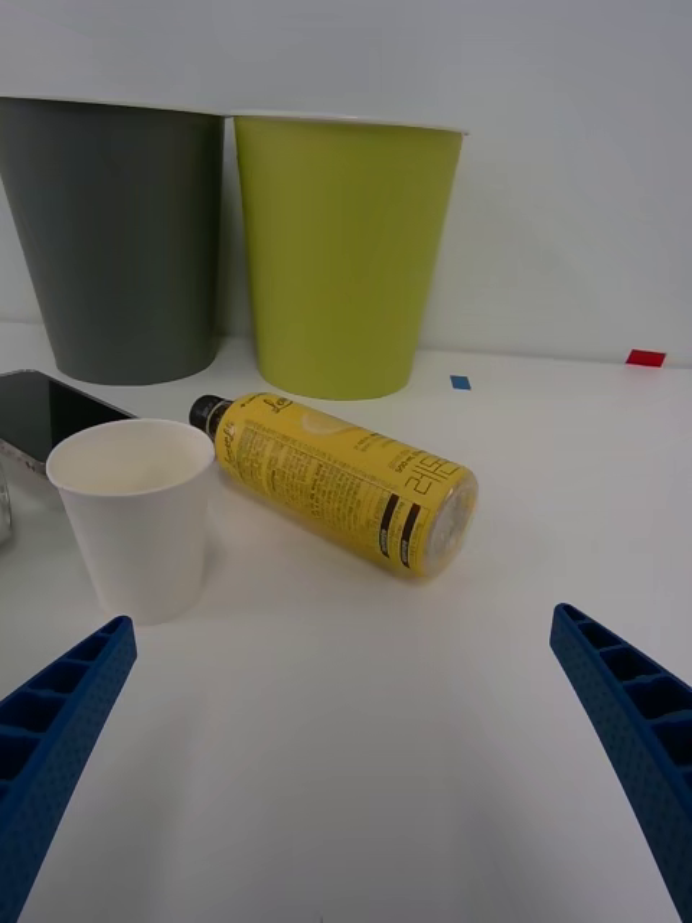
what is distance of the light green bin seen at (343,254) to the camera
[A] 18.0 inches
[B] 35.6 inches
A
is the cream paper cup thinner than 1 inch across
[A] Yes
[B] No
B
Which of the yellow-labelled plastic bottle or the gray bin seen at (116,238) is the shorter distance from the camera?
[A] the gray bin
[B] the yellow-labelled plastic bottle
B
